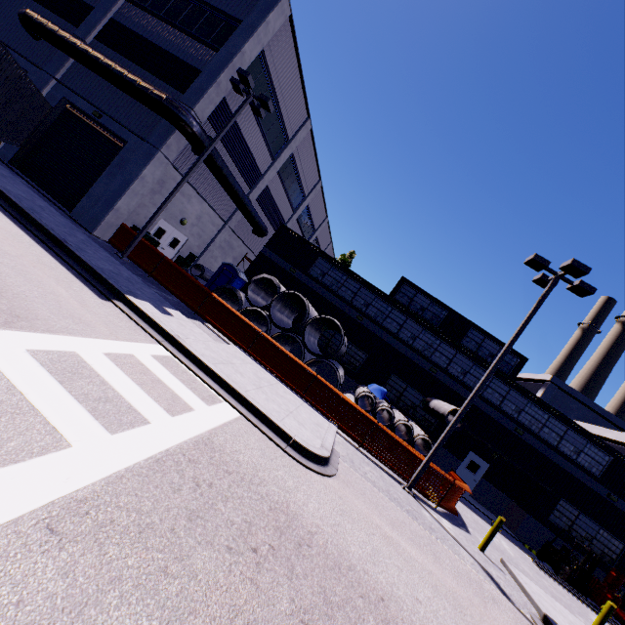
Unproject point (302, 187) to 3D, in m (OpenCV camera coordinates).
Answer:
(-0.95, -11.67, 29.06)

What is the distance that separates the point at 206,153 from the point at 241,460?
14171mm

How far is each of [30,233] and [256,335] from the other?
8.00 meters

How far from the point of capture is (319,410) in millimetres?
12602

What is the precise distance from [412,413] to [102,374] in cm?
1928

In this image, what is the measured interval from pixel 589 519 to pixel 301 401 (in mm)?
19957

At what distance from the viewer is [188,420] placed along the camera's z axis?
5773 millimetres

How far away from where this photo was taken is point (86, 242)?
11742mm

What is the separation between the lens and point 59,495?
295 cm

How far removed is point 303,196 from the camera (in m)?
30.5

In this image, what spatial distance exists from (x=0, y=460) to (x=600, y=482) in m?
26.8

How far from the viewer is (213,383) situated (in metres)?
8.10

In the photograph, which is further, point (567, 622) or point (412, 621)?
point (567, 622)

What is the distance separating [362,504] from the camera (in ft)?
25.5

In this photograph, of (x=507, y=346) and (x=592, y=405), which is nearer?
(x=507, y=346)

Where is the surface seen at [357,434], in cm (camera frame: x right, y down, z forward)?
(179, 480, 1234)

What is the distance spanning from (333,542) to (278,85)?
22.3 m

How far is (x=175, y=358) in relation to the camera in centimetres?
805

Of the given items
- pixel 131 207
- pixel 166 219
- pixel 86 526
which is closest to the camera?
pixel 86 526

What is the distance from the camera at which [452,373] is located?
20703mm

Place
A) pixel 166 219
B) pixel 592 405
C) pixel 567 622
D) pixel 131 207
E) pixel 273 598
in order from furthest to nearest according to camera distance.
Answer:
pixel 592 405
pixel 166 219
pixel 131 207
pixel 567 622
pixel 273 598

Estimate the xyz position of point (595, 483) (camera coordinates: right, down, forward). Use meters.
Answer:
(16.79, 10.18, 18.56)

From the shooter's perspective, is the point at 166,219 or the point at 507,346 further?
the point at 166,219
